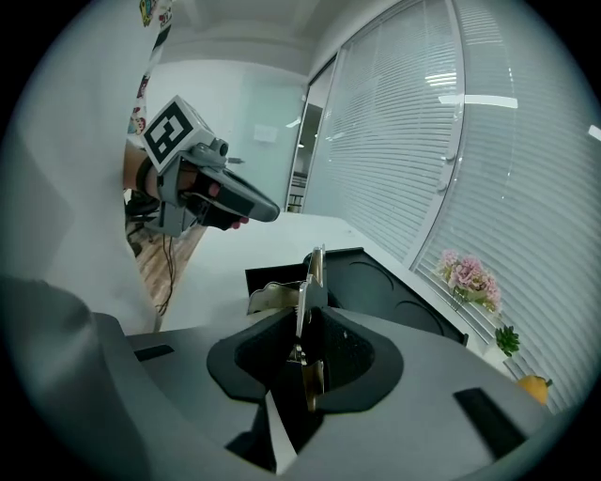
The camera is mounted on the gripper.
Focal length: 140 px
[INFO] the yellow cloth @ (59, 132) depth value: not visible
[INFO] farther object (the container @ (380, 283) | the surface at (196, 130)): the container @ (380, 283)
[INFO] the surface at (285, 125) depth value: 169.4cm
